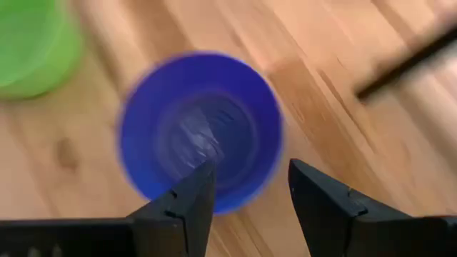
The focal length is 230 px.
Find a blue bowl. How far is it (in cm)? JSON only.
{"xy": [202, 114], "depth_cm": 20.7}
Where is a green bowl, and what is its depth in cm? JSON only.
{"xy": [40, 36], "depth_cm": 22.8}
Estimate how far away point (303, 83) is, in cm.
22.5
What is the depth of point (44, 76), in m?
0.197
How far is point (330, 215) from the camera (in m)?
0.068
